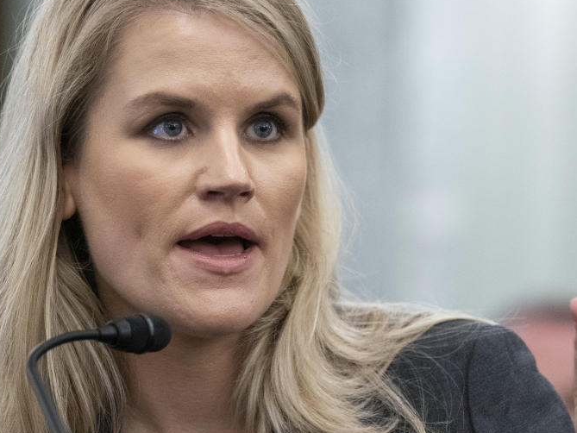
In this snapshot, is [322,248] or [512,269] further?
[512,269]

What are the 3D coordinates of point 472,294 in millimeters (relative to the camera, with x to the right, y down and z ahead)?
(603, 256, 7793)

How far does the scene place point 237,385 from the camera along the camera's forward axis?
356 centimetres

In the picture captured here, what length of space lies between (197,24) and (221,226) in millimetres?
310

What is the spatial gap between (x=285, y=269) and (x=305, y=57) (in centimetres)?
33

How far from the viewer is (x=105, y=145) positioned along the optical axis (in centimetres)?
332

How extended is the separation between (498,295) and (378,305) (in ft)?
13.0

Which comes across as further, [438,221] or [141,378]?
[438,221]

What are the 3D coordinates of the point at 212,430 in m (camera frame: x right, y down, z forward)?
(-0.11, 0.32, 3.57)

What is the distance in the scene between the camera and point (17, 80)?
3716mm

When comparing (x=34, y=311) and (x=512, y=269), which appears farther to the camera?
(x=512, y=269)

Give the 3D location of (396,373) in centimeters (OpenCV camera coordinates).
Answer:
(16, 23, 354)

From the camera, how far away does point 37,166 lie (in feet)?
11.5

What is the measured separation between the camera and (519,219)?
7.67 meters

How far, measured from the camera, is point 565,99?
295 inches

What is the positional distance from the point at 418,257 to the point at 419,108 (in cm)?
49

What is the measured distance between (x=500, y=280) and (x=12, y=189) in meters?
4.30

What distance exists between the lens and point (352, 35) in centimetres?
791

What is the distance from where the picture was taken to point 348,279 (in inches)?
317

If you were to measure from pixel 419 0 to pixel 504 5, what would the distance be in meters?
0.31

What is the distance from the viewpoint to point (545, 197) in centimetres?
759
